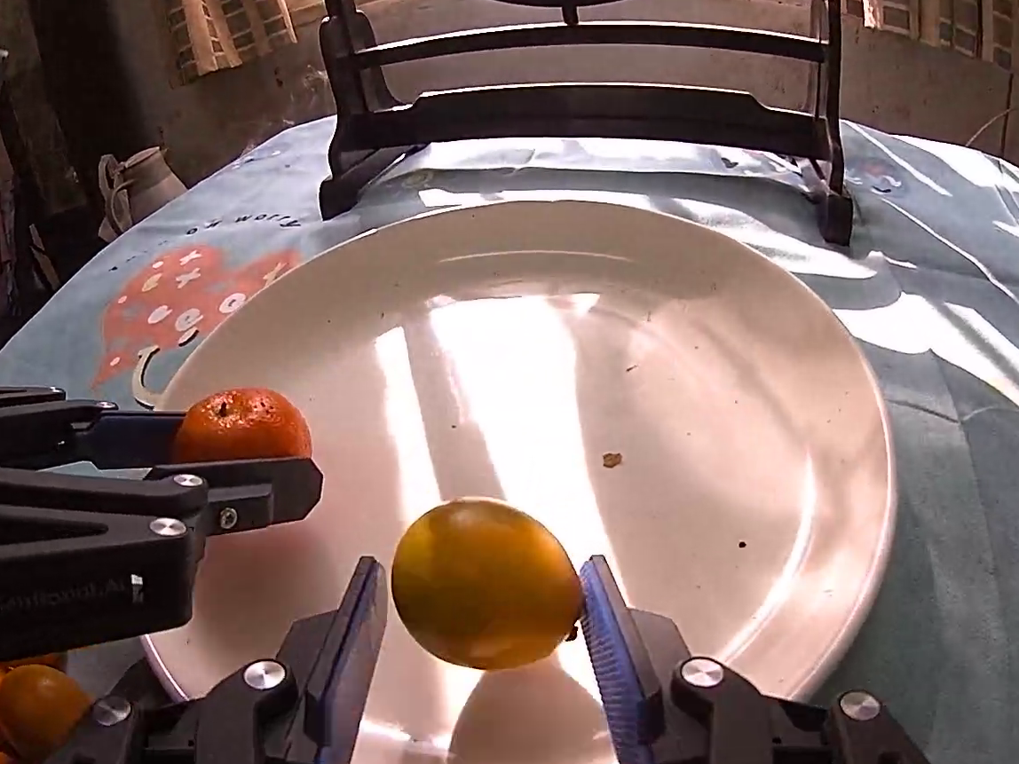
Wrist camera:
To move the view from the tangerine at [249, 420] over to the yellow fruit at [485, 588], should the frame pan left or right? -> right
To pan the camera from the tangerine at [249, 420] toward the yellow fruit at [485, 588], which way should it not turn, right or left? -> left
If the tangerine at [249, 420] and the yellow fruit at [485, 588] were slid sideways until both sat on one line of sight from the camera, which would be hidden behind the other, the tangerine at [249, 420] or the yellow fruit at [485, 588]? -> the tangerine
